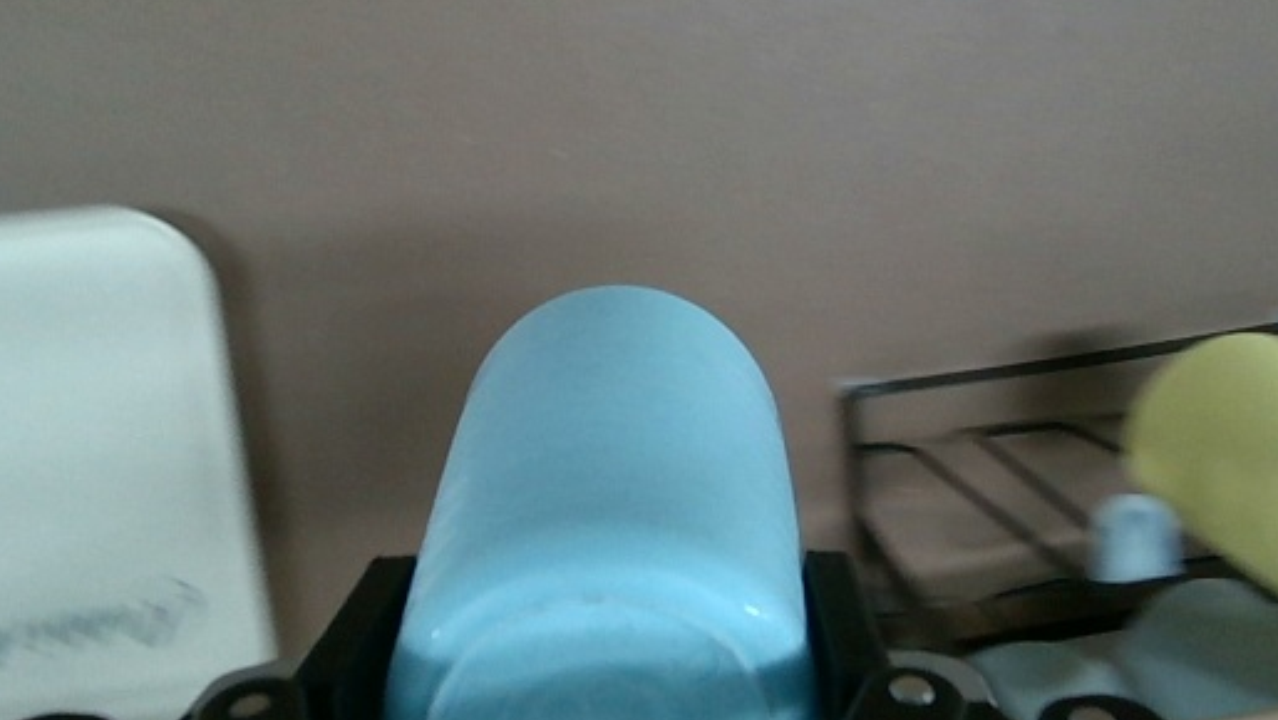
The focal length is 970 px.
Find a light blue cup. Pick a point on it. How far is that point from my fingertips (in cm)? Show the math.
Where the fingertips would meet: at (612, 595), depth ≈ 16.4 cm
Light blue cup: at (601, 656), depth ≈ 11.4 cm
Forward = object depth − fingertip depth = 11.4 − 16.4 = -5.0 cm
Right of the fingertips ≈ 0.2 cm
Down from the fingertips ≈ -1.2 cm
Straight-line distance = √(forward² + right² + down²) = √((-5.0)² + 0.2² + (-1.2)²) = 5.1 cm
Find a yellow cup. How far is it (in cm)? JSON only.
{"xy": [1269, 455], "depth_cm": 30.4}
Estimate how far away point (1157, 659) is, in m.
0.346
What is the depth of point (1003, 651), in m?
0.386
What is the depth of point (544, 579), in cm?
11.6
